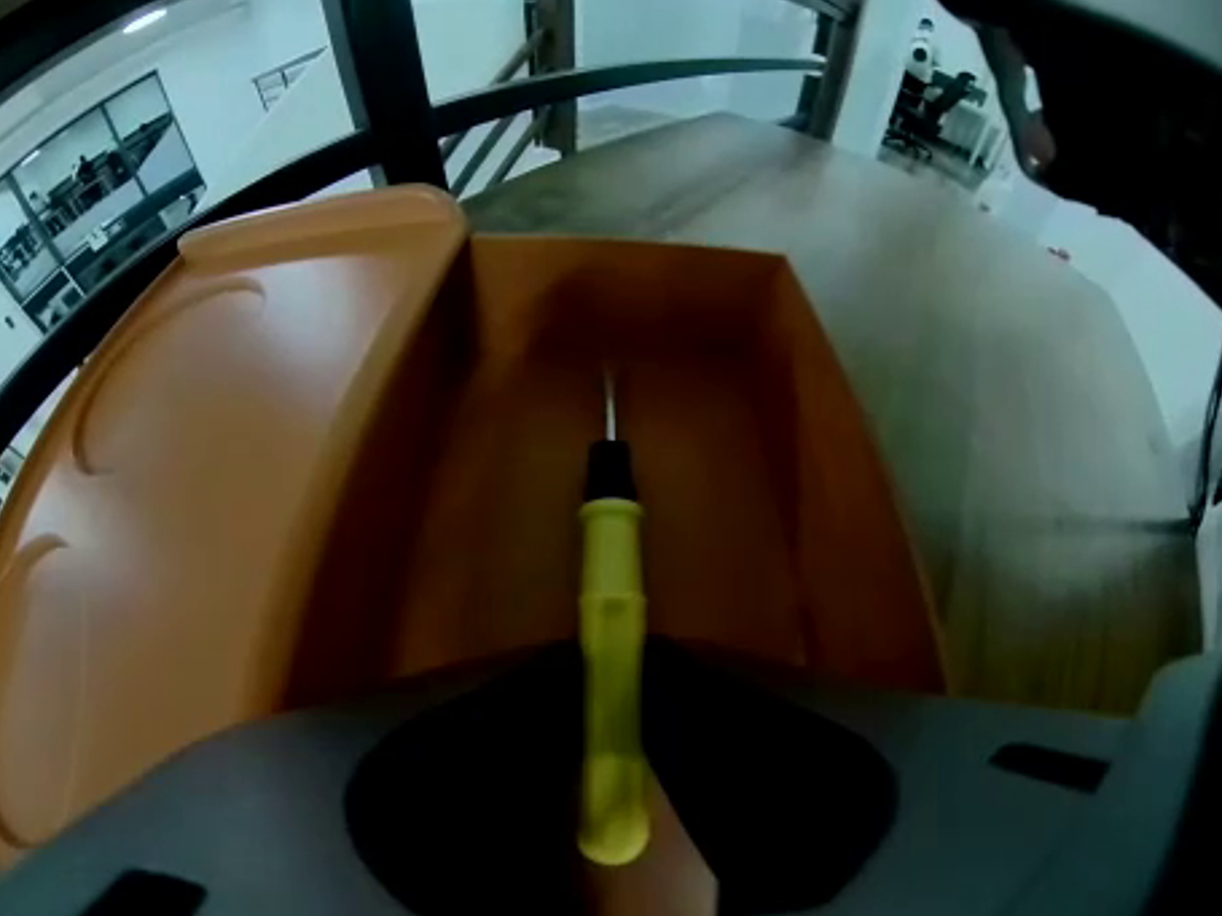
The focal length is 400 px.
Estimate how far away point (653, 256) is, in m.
0.132
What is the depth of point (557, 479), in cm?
13.1
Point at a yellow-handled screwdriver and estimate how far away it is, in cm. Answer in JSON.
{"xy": [608, 635], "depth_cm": 10.2}
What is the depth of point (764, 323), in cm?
15.0
